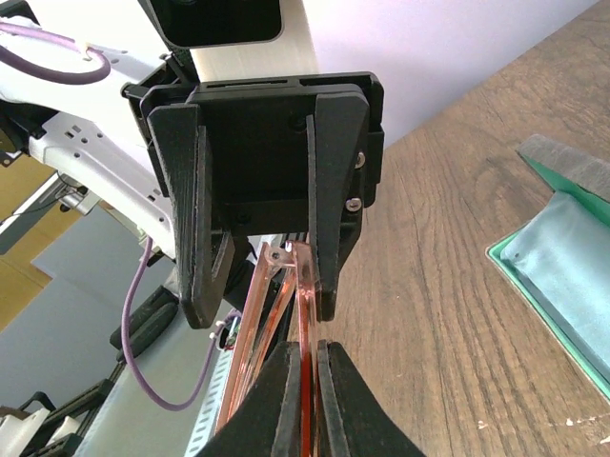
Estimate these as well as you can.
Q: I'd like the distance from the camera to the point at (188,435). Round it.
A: 44cm.
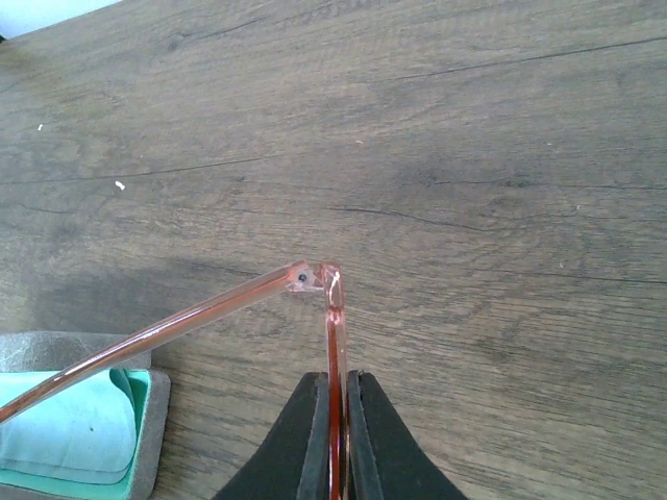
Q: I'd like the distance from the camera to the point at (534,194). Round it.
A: 19cm.
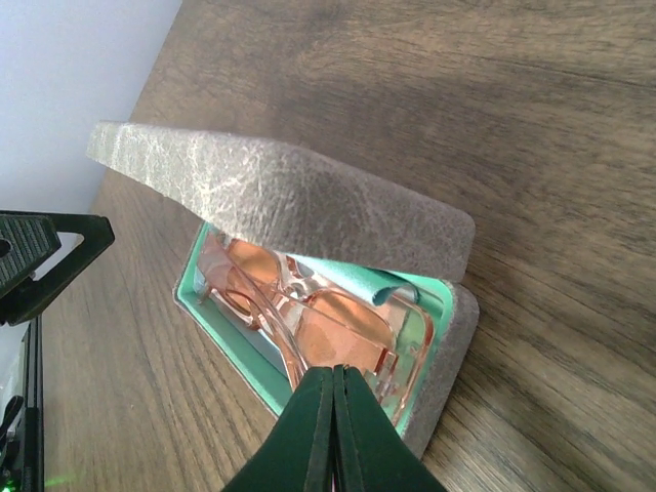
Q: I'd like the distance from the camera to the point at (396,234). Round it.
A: 8cm.
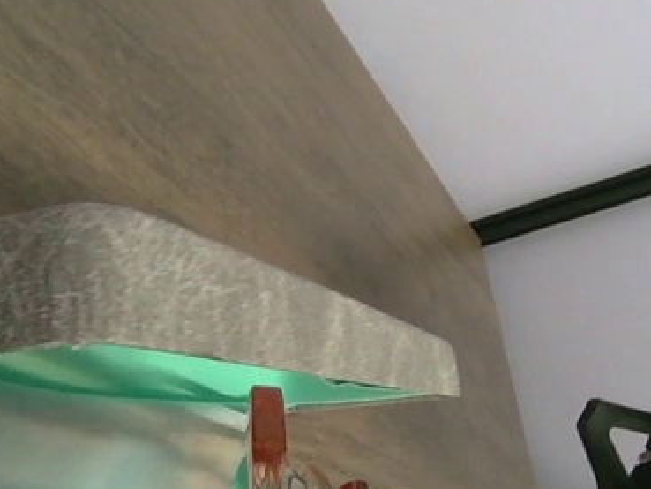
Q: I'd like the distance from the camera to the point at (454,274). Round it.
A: 70cm.
